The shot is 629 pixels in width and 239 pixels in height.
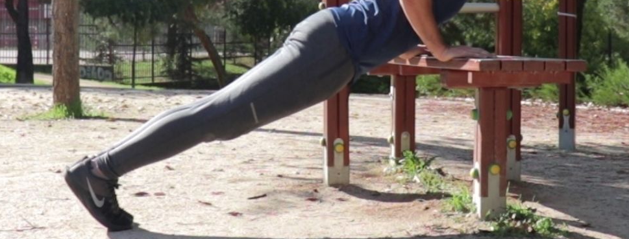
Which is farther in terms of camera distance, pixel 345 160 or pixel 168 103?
pixel 168 103

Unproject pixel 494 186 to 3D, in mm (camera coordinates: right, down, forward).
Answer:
(783, 294, 5211)

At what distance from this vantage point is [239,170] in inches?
293

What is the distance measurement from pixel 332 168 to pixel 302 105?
6.58ft

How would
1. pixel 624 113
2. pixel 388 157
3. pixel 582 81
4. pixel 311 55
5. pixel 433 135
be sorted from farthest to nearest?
pixel 582 81
pixel 624 113
pixel 433 135
pixel 388 157
pixel 311 55

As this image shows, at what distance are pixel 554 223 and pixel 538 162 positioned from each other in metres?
3.09

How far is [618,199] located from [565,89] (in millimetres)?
3219

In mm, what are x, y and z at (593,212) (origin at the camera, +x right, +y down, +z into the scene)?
(1380, 462, 5892)

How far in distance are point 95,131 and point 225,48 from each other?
90.5 feet

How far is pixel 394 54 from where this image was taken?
4.81 m

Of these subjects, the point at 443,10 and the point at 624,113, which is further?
the point at 624,113

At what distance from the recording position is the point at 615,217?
5.76 m

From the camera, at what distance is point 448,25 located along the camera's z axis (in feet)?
83.8

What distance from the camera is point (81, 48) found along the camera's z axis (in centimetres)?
4612

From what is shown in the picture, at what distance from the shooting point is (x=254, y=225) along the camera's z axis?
214 inches

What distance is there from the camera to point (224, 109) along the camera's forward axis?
4.78 metres

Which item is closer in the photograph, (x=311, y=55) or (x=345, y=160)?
(x=311, y=55)

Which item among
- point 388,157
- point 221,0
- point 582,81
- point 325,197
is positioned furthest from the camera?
point 221,0

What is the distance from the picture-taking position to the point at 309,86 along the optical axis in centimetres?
474

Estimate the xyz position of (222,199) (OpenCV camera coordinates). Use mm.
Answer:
(-473, 413, 6244)

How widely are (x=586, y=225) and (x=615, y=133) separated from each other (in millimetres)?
6312

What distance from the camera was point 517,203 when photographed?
5.99 meters

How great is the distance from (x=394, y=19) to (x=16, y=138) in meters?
5.44
